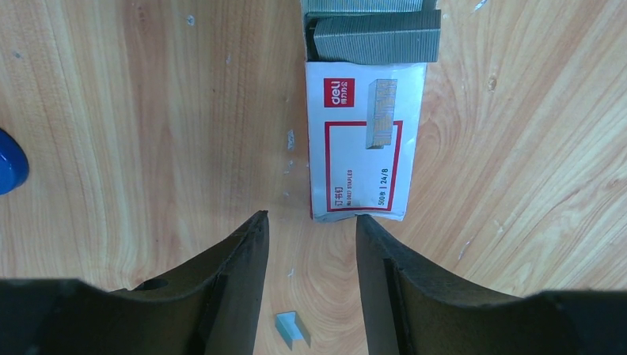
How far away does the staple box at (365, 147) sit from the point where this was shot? 12.3 centimeters.
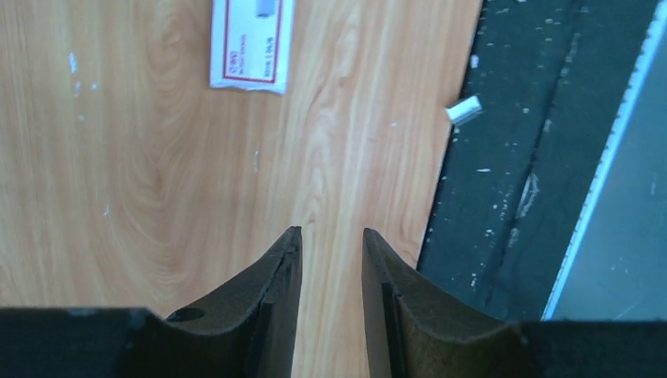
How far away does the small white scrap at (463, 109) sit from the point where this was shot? 24.9 centimeters.
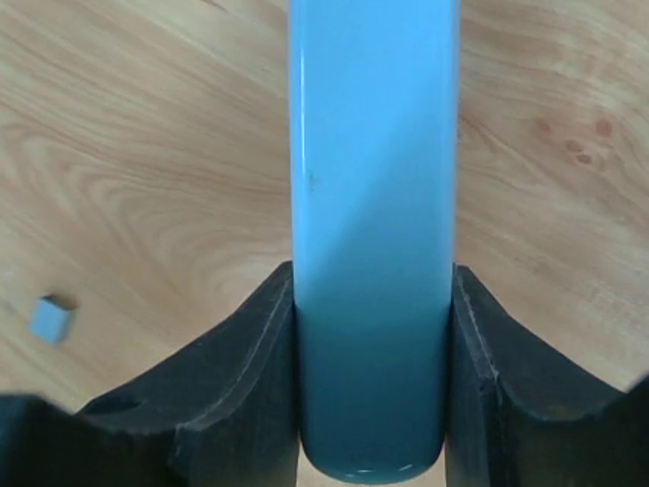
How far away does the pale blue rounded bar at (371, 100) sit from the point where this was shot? 10.7 centimeters.
